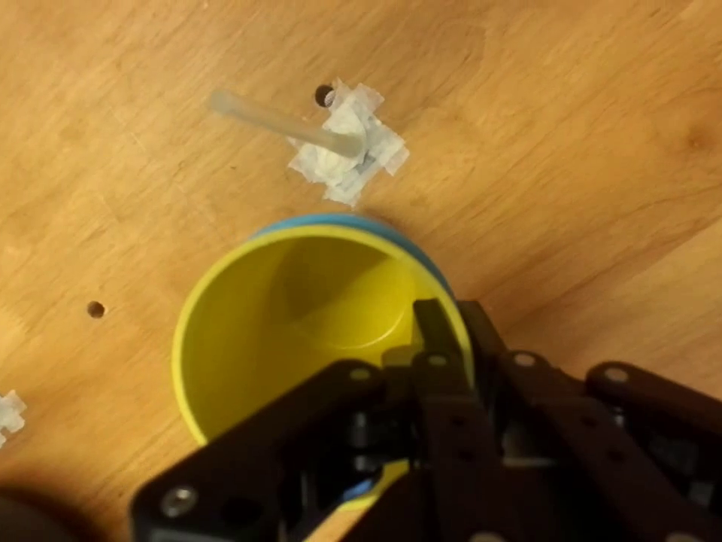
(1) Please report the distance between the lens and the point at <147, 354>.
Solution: 11 in
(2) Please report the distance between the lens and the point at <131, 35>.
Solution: 10 in
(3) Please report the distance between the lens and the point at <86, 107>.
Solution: 10 in
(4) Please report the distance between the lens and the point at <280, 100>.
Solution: 10 in
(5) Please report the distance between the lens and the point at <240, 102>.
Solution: 6 in
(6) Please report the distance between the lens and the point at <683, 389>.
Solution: 5 in
